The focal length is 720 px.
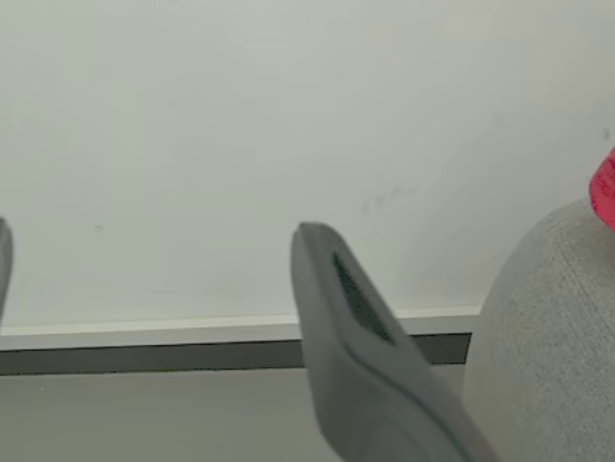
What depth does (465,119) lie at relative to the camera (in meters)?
0.67

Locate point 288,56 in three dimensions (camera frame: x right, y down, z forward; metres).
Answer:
(-0.018, -0.154, 0.633)

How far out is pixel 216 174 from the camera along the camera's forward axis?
0.69m

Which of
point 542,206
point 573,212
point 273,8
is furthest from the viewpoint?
point 542,206

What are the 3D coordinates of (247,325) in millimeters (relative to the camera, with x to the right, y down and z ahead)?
(-66, 101, 778)

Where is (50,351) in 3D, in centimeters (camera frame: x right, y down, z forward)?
(-29.6, 14.1, 79.5)

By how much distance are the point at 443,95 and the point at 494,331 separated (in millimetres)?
265

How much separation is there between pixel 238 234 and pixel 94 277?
168 millimetres

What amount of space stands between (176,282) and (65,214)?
139mm

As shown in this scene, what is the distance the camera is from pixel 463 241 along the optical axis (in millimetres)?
740

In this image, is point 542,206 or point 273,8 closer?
point 273,8

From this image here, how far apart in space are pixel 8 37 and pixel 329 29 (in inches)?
11.39

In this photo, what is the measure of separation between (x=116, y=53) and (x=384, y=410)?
598 millimetres

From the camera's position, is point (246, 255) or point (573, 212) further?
point (246, 255)

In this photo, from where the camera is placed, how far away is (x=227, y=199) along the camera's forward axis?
27.81 inches

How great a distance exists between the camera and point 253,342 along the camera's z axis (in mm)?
787

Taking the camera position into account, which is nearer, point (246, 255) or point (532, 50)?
point (532, 50)

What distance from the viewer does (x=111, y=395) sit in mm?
791

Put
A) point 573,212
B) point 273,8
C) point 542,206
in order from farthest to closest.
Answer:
point 542,206, point 273,8, point 573,212

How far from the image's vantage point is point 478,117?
0.67 m

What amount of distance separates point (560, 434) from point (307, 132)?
376 millimetres

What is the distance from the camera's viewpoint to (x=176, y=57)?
0.63 m

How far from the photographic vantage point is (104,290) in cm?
76.1
